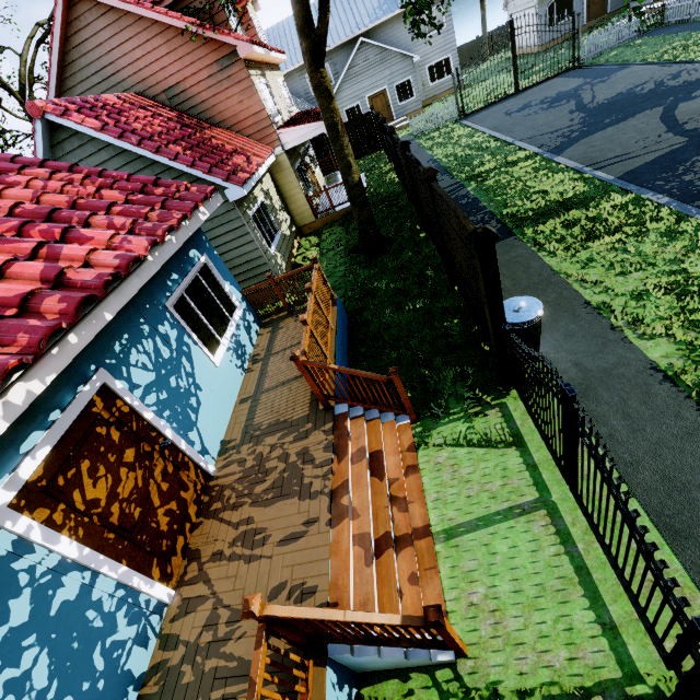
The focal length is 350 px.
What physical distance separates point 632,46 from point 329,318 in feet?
80.6

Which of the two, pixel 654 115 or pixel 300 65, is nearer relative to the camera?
pixel 654 115

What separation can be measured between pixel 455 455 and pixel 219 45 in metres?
14.4

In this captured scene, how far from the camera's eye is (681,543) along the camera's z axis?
11.2 feet

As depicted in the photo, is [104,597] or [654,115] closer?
[104,597]

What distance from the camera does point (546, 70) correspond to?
21.9 m

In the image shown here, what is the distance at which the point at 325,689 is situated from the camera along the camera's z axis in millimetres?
2928

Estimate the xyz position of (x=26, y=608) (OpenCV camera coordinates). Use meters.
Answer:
(-2.62, 2.10, 2.84)

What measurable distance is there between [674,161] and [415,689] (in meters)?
12.3

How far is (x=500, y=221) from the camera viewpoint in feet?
31.7

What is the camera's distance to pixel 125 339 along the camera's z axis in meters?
4.57

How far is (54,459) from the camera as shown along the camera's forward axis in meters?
3.37

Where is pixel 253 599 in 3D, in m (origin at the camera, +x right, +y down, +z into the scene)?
(-0.69, 1.79, 2.50)

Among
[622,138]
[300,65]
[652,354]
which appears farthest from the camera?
[300,65]

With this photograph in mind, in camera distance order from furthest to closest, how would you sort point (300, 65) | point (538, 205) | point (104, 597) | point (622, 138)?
1. point (300, 65)
2. point (622, 138)
3. point (538, 205)
4. point (104, 597)

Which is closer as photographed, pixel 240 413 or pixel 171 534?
pixel 171 534

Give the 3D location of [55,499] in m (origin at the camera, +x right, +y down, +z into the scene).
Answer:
(-2.78, 1.41, 3.30)

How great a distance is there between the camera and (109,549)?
3600 millimetres

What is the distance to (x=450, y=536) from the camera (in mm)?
4160

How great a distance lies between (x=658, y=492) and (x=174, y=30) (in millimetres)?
16569

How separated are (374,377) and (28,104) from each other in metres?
10.2

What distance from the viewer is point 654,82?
13.5 metres

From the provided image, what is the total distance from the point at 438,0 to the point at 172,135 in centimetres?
2680
